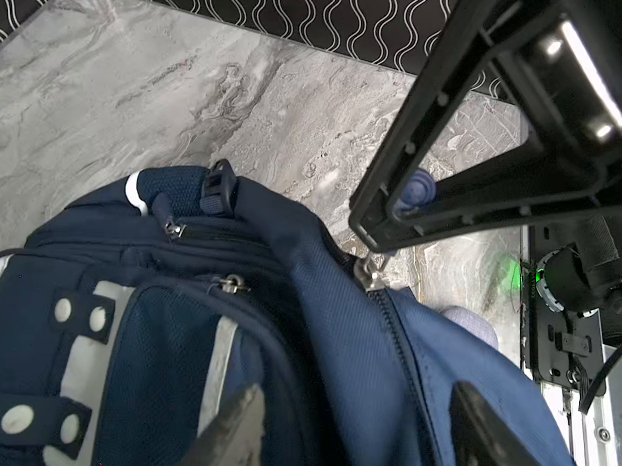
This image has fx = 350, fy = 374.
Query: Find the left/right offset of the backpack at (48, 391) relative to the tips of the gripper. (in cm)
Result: left: 20.9
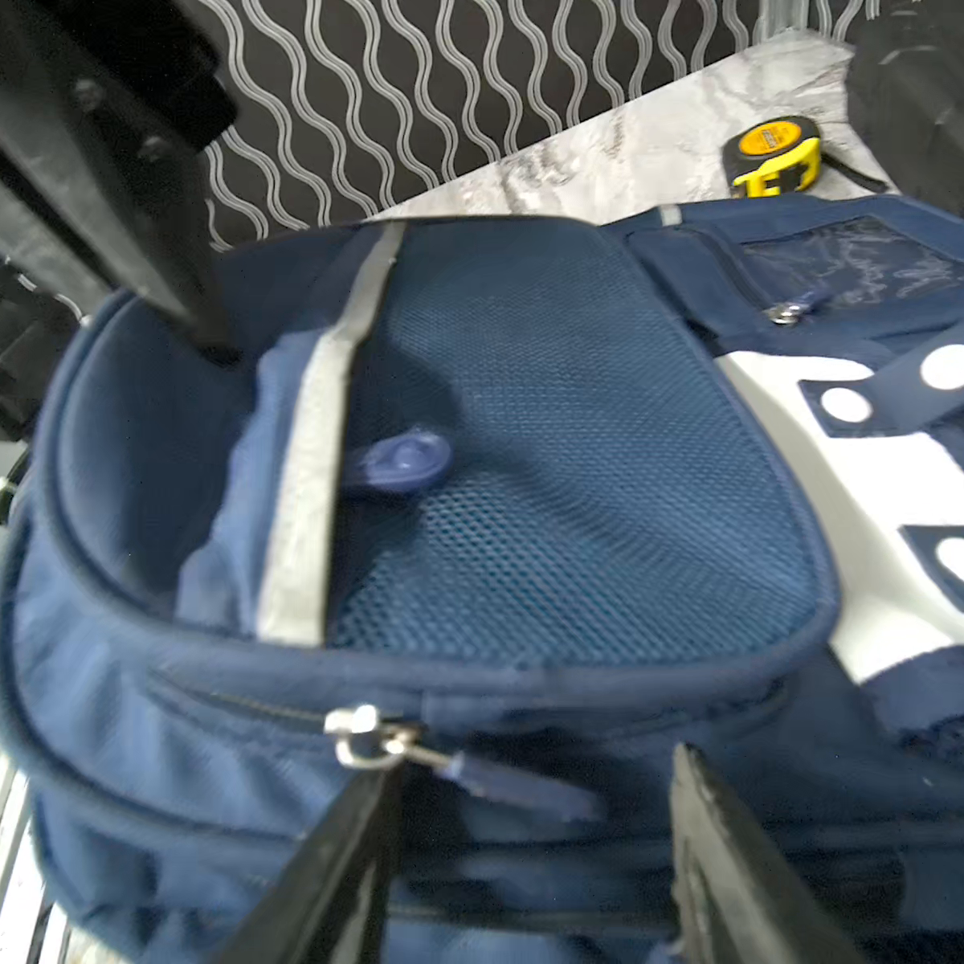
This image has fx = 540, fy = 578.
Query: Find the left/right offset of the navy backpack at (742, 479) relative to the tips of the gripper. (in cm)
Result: right: 5.0
